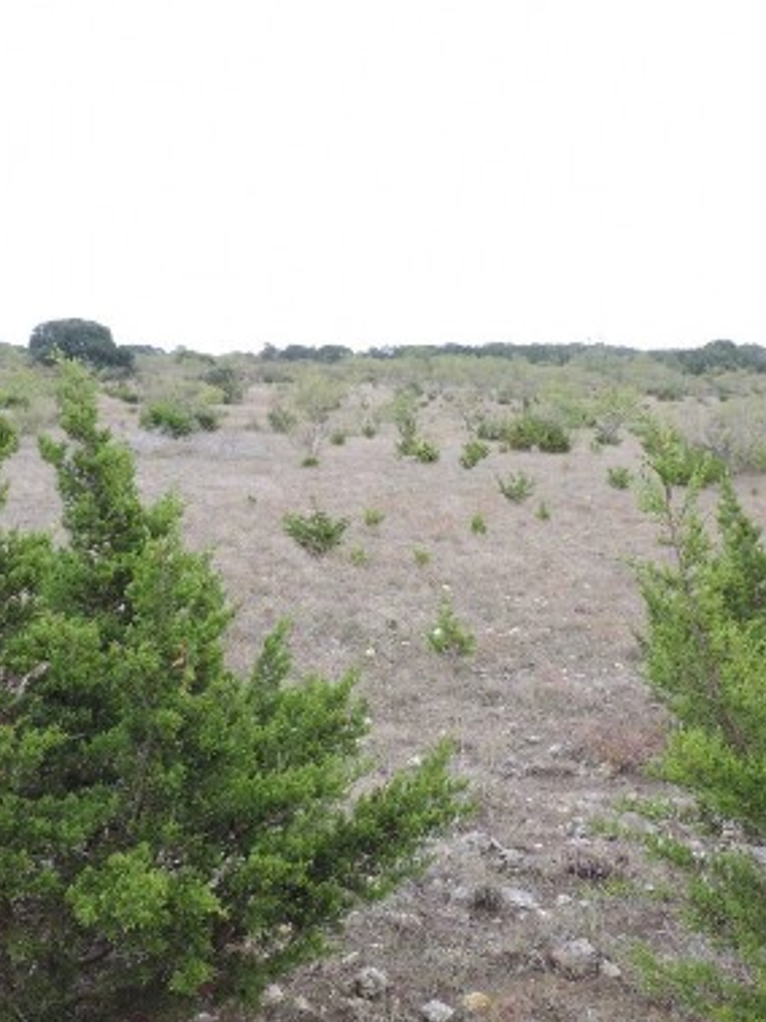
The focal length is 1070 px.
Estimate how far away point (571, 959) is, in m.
4.791
